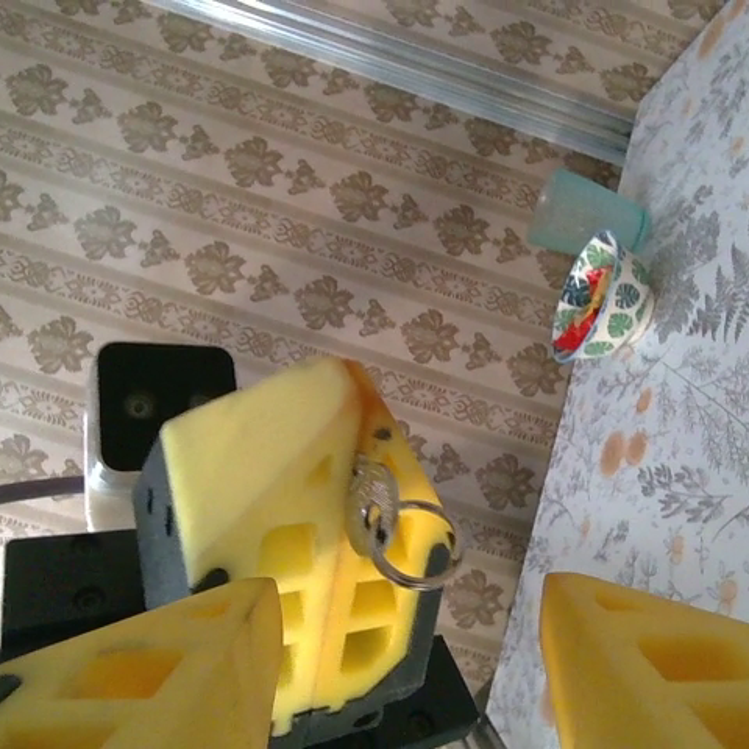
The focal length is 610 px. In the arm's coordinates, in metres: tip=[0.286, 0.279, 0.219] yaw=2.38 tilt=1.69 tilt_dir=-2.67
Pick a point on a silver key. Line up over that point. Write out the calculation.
Silver key: pixel (370, 503)
Spot straight below the gripper: (411, 606)
Error right in the image ≈ 0.012 m (as if seen from straight overhead; perspective puts the point's pixel left of the landing spot)
Error up in the image ≈ 0.006 m
Image right, in the arm's axes = (cos(yaw), sin(yaw)) = (cos(2.38), sin(2.38)) = (-0.724, 0.690)
Image up, in the arm's axes = (-sin(yaw), cos(yaw)) = (-0.690, -0.724)
Move = error right * image right + error up * image up = 0.012 * (-0.724, 0.690) + 0.006 * (-0.690, -0.724) = (-0.013, 0.004) m
Goal = tip + move = (0.286, 0.279) + (-0.013, 0.004) = (0.273, 0.283) m
Distance to move = sqrt((-0.013)^2 + 0.004^2) = 0.014 m
Already lined up (within 0.02 m)? 0.014 < 0.02, so yes
